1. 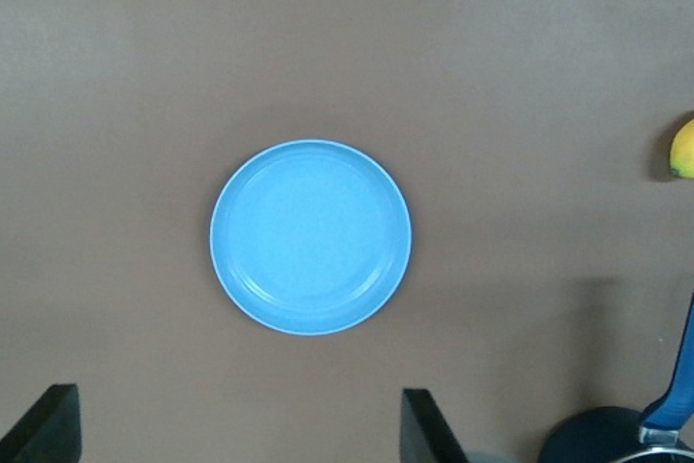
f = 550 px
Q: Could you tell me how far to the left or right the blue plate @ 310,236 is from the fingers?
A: Right 1.8 inches
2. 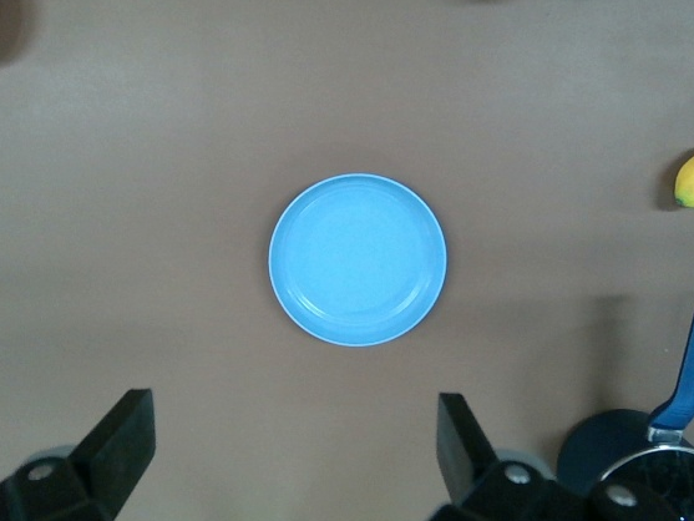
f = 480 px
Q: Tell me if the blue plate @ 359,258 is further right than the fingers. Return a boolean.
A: True
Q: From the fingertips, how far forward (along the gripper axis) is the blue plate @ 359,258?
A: 15.5 inches
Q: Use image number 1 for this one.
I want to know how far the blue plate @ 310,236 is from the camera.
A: 21.9 inches
